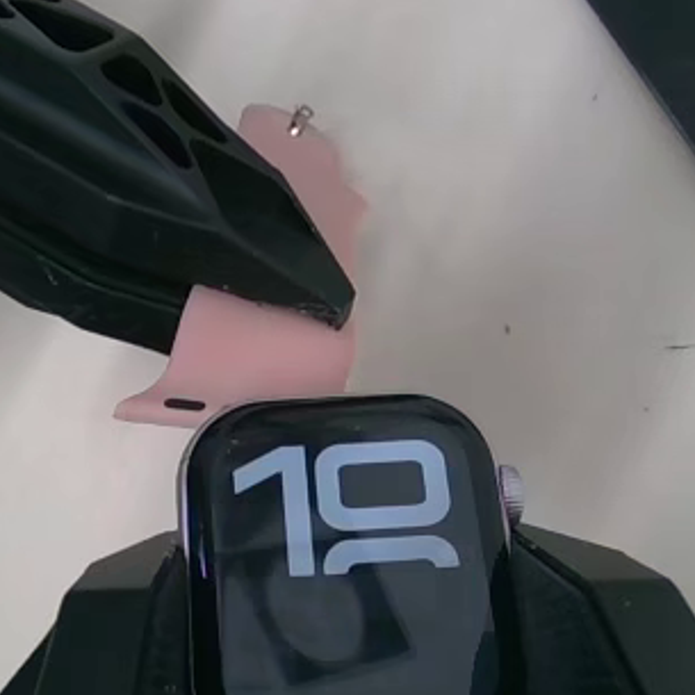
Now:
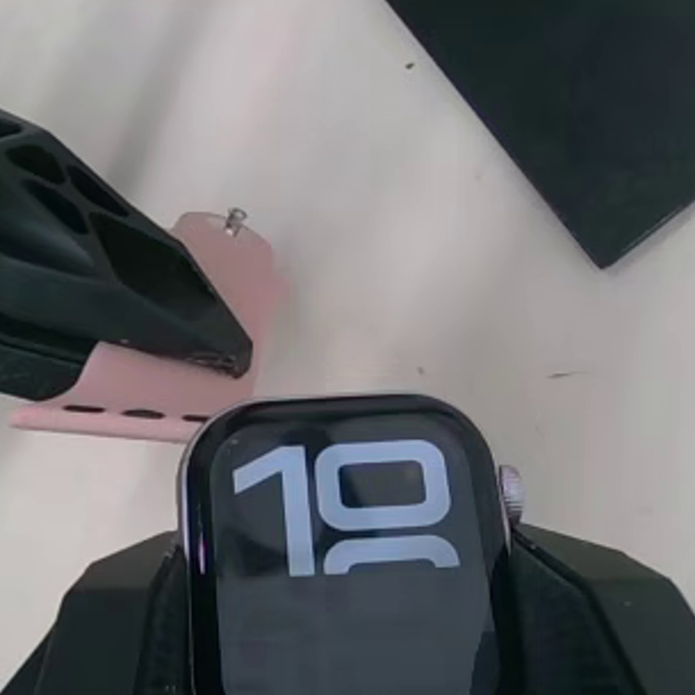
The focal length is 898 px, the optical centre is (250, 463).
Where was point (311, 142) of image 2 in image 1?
[390, 42]
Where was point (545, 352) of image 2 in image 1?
[664, 316]
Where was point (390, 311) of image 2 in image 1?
[476, 252]
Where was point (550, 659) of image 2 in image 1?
on the gripper
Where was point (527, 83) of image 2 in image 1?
out of view
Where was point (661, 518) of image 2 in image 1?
out of view
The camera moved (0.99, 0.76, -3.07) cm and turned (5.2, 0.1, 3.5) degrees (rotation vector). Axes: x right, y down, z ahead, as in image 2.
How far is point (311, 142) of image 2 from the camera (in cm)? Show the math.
In image 1: (390, 42)
Lens distortion: small
With the camera's turn undone = (390, 42) rotated by (-5.2, -0.1, -3.5) degrees = (361, 130)
Disparity in x = 361 - 311 = 50 px
Pixels from centre = 361 - 250 = 111 px
Depth = (focal length * move right - pixels from centre * move ahead) / disparity = (898 * 0.99 - 111 * (-3.07)) / 50 = (889.02 - (-340.77)) / 50 = 1229.79 / 50 = 24.6 cm
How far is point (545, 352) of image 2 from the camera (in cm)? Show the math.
In image 1: (664, 316)
Lens distortion: small
With the camera's turn undone = (664, 316) rotated by (-5.2, -0.1, -3.5) degrees = (650, 374)
Disparity in x = 650 - 545 = 105 px
Pixels from centre = 650 - 250 = 400 px
Depth = (focal length * move right - pixels from centre * move ahead) / disparity = (898 * 0.99 - 400 * (-3.07)) / 105 = (889.02 - (-1228)) / 105 = 2117.02 / 105 = 20.2 cm
